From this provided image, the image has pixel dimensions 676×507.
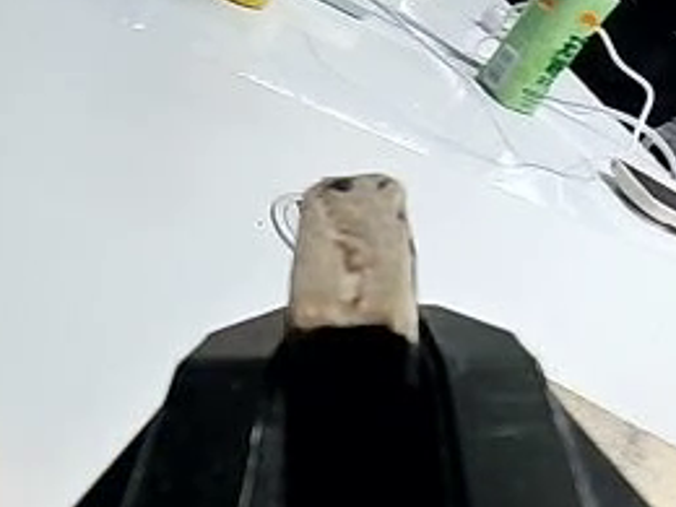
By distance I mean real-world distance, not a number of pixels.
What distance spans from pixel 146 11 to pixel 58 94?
14.1 cm

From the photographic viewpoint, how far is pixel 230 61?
45.2 cm

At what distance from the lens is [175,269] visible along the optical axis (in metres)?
0.270

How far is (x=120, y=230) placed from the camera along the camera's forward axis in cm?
27.1

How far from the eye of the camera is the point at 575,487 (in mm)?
60

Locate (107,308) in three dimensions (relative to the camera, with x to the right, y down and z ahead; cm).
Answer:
(-6.9, 1.7, 23.6)

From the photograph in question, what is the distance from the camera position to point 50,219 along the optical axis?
0.255 meters

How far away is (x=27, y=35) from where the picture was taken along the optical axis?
344 mm

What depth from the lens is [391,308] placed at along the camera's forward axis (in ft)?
0.239

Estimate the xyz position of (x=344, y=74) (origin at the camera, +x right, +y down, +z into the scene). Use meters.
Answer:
(0.005, -0.123, 0.542)

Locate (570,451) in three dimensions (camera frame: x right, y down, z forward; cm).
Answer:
(1.9, 1.6, 6.4)

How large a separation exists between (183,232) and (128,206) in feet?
0.070

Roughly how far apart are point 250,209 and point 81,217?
0.081 m

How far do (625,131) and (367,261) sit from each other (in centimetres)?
91.3

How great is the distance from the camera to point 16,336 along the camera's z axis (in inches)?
8.27

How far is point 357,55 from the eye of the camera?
0.592m
